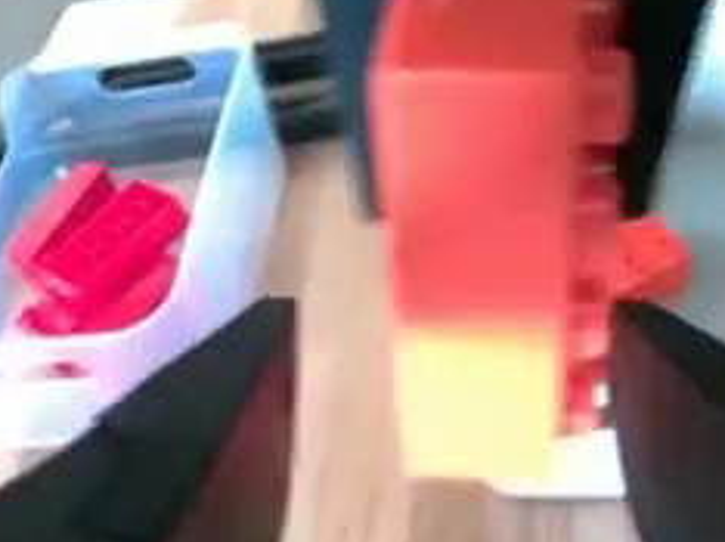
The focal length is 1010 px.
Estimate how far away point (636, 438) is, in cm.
9.6
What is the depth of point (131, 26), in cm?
67.4
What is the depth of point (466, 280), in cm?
10.5
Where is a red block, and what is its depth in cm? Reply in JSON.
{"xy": [82, 193], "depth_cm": 51.0}
